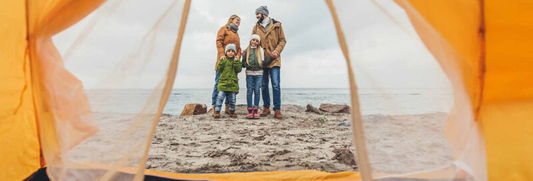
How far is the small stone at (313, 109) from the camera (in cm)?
568.4
